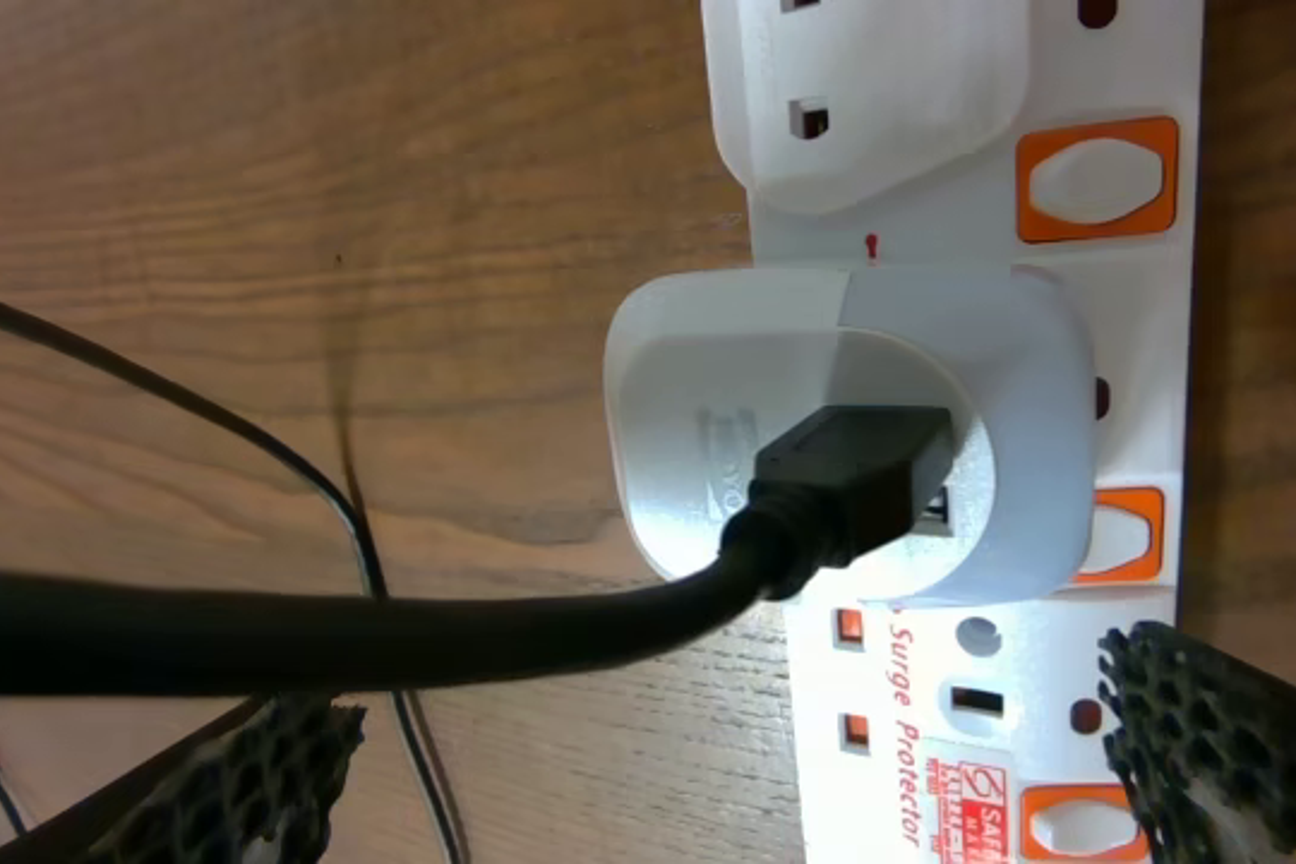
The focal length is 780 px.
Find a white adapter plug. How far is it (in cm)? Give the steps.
Location: (865, 87)
Edges: (714, 106), (1018, 106)
Apparent size = 1018 - 714 = 304 px
True size ≈ 4.5 cm
Distance = focal length × true size / apparent size = 780 × 4.5 / 304 = 11.5 cm
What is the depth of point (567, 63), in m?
0.164
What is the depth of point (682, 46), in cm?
15.2
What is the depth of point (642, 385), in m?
0.111
